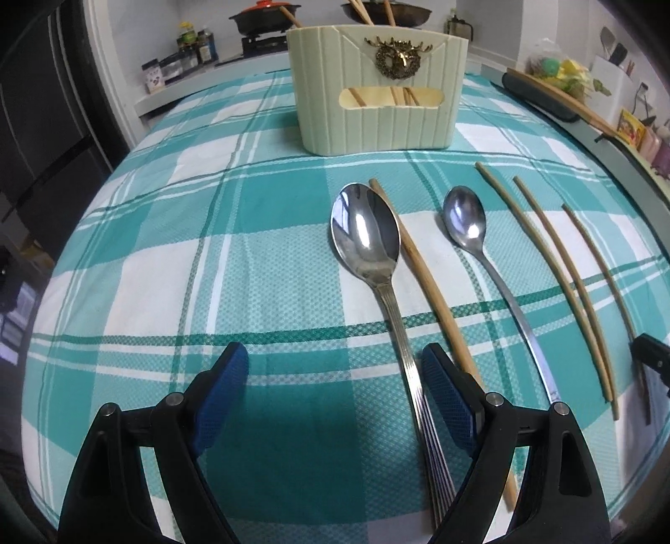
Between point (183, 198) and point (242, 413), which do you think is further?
point (183, 198)

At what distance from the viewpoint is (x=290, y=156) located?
0.737 feet

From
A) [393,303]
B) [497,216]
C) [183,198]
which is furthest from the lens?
[183,198]

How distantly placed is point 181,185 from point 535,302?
1.035ft

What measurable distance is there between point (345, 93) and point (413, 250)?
138 millimetres

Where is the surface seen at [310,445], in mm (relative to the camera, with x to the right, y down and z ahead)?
(-10, 74, 96)

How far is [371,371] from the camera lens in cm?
11.5

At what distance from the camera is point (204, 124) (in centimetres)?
32.2

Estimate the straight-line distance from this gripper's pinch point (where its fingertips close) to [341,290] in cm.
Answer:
3.0

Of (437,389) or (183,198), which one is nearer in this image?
(437,389)

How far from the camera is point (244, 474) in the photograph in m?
0.088

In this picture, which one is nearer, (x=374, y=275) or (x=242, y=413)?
(x=242, y=413)

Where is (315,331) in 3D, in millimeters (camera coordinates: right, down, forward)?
(-9, 27, 128)

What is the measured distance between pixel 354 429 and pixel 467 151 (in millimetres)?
272

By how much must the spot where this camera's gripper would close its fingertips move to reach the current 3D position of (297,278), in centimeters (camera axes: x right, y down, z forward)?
(-2.0, -3.4, 1.6)

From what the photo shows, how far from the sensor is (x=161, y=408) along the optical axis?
64mm

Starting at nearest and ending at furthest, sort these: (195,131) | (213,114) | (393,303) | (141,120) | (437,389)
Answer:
(437,389) → (393,303) → (195,131) → (213,114) → (141,120)

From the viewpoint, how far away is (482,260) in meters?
0.145

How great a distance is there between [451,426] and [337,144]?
22.1 centimetres

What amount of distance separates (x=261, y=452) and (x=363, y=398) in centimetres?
5.4

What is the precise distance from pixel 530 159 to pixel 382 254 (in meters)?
0.266

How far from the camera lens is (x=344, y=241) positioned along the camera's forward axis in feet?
0.474

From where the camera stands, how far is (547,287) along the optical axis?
0.428ft

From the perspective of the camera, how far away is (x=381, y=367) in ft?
0.378

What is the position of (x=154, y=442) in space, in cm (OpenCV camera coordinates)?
(-5.1, 4.7, 4.9)

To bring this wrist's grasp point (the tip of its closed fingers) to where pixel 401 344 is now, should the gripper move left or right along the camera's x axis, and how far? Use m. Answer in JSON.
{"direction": "right", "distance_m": 0.033}

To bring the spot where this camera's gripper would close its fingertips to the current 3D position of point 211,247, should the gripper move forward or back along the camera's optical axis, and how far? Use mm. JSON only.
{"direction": "forward", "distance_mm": 35}
